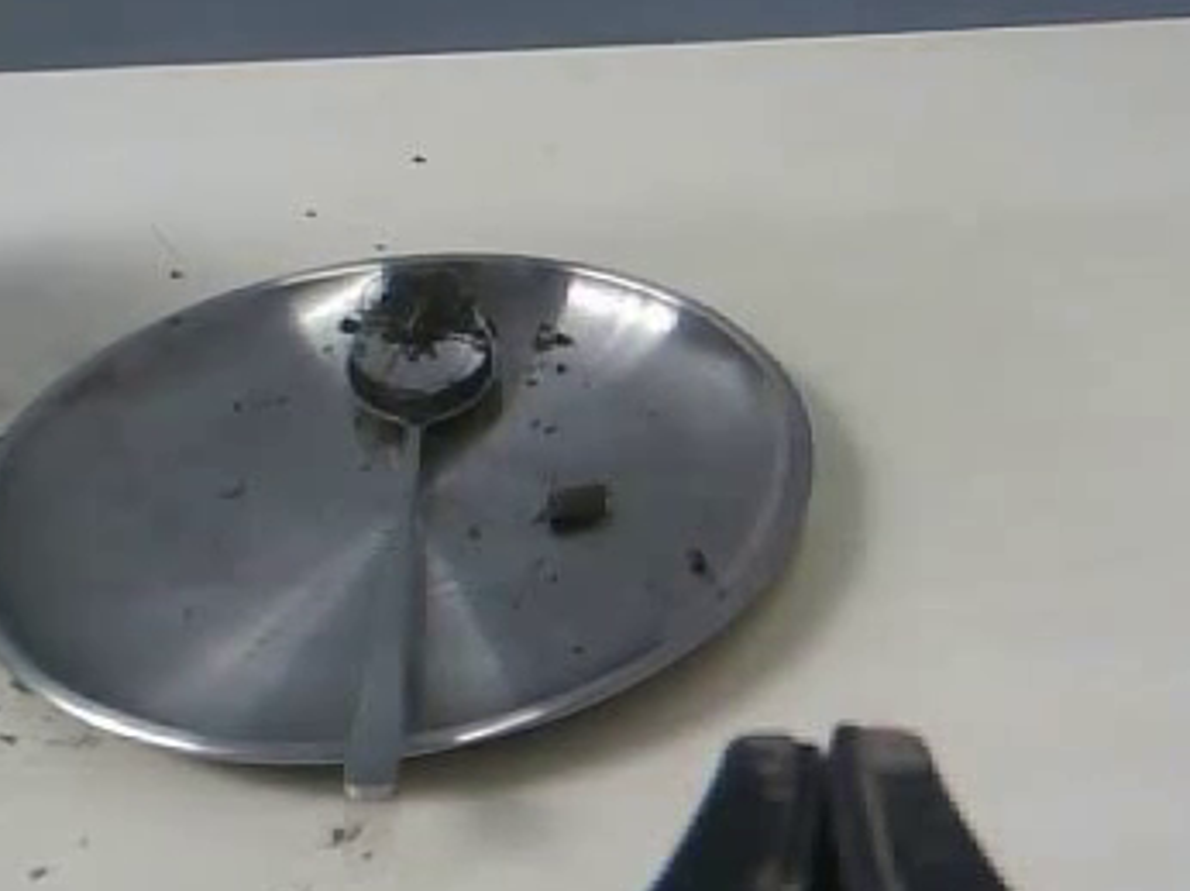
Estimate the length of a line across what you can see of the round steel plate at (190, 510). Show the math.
Real size ≈ 19.8 cm
Opposite edges: (5, 663), (767, 355)
Apparent size = √((767 − 5)² + (663 − 355)²) = 822 px
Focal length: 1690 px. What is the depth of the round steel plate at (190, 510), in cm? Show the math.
Distance from the camera = focal length × real size ÷ apparent size = 1690 × 19.8 ÷ 822 = 40.7 cm
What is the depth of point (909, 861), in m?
0.095
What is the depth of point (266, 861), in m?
0.345
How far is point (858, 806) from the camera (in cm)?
10.2
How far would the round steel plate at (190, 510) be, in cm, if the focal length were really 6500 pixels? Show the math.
Distance from the camera = focal length × real size ÷ apparent size = 6500 × 19.8 ÷ 822 = 156.6 cm
